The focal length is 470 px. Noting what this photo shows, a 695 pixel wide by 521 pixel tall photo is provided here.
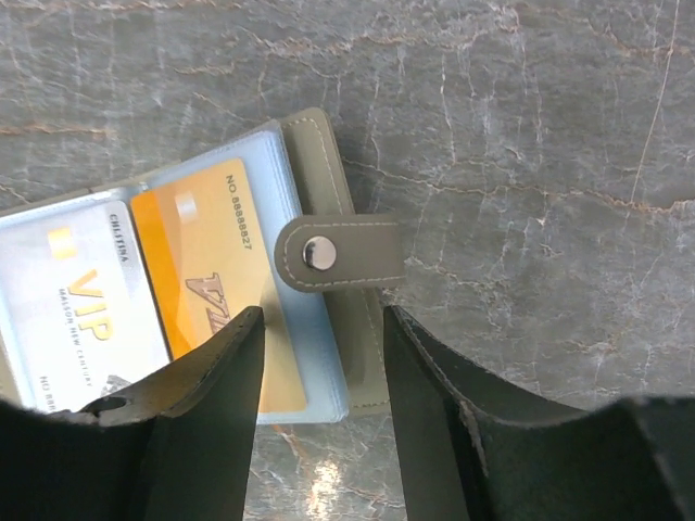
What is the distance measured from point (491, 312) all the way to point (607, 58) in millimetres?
111

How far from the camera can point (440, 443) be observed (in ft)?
0.245

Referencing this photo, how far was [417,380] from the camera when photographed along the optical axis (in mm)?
93

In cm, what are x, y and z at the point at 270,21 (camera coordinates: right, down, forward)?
(-3.0, -9.3, 18.1)

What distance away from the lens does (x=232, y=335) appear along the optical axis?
112mm

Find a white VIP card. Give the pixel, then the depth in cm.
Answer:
(76, 299), 16.9 cm

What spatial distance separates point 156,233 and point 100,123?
0.054m

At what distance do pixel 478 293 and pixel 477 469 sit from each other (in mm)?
140

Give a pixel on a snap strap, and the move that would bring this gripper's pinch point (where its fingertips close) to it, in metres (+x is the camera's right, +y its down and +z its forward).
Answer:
[348, 252], offset (0.008, -0.020, -0.010)

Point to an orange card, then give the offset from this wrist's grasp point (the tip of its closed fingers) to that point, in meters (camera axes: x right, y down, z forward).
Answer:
[201, 250], offset (-0.043, -0.021, 0.011)

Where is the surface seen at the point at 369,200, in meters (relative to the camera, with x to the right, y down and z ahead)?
(0.009, -0.024, 0.186)

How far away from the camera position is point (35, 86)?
0.177 meters

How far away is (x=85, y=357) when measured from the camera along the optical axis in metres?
0.171

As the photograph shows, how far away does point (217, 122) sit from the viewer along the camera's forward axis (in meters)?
0.181

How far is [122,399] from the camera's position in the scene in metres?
0.074

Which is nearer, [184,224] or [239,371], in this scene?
[239,371]

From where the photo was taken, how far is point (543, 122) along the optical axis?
0.189 meters

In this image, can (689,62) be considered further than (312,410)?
Yes

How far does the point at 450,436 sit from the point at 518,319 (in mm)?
135

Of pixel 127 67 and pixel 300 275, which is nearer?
pixel 300 275
